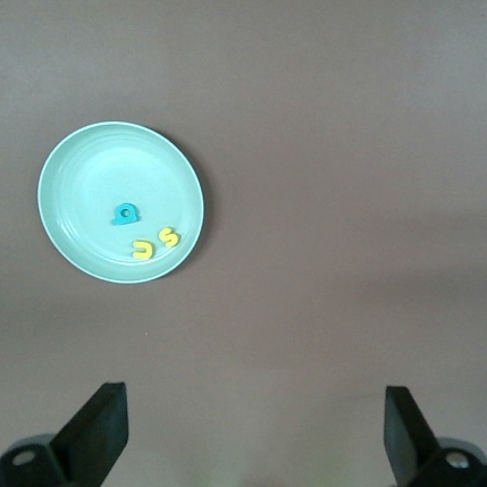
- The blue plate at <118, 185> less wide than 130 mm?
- Nope.
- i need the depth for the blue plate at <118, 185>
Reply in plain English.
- The distance between the lens and the blue plate at <118, 185> is 21.4 in.
